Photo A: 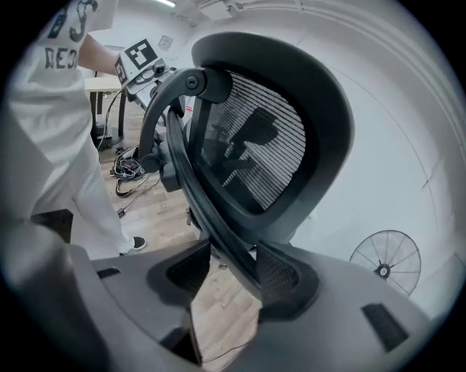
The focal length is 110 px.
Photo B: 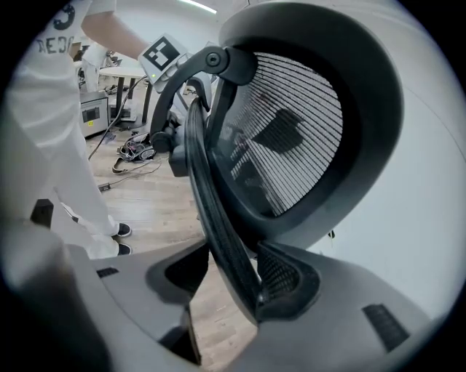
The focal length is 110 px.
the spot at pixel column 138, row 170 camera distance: 941mm.
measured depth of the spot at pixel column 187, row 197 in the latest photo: 1135mm.
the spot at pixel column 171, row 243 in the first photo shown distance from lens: 818mm.
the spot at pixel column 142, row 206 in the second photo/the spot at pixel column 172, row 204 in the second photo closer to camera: The spot at pixel column 142, row 206 in the second photo.
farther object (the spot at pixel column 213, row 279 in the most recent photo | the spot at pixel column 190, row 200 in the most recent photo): The spot at pixel column 190, row 200 in the most recent photo.
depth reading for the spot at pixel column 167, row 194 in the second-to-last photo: 1087mm.
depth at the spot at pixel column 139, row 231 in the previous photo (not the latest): 711mm.
